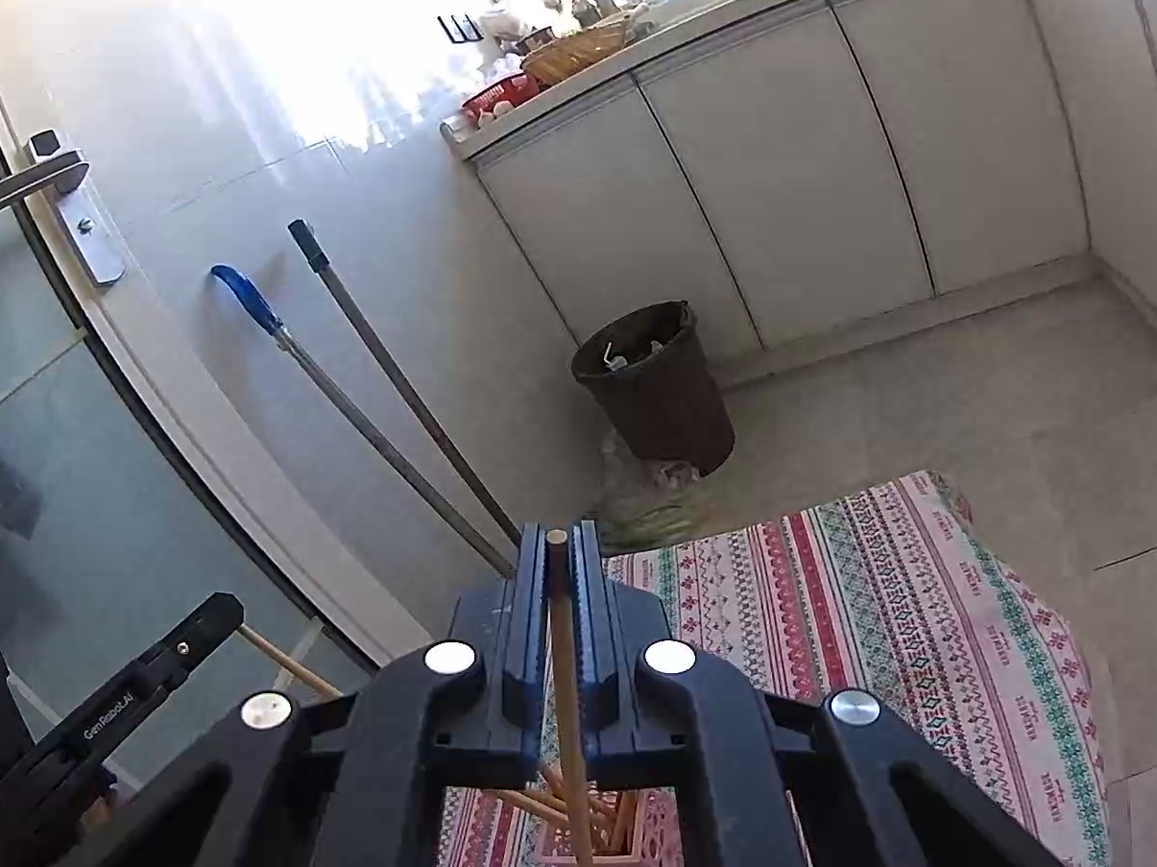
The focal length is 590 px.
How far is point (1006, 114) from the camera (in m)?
0.771
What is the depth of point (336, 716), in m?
0.074
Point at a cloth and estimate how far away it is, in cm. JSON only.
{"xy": [877, 588], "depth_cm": 45.3}
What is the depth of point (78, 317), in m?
0.393
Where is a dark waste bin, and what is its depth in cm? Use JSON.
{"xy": [663, 401], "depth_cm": 105.7}
